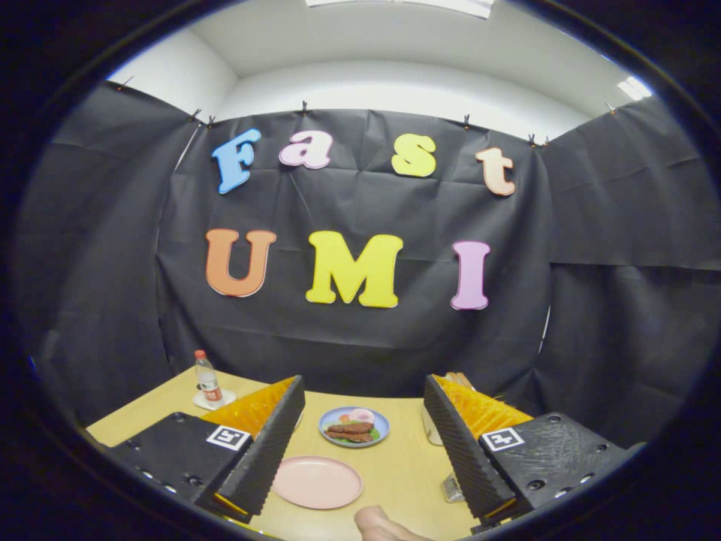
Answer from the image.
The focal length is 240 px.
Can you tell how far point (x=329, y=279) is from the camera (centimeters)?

91.1 cm.

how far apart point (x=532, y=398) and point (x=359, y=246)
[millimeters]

1119 mm.

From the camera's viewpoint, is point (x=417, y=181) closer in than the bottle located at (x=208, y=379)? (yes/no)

No.

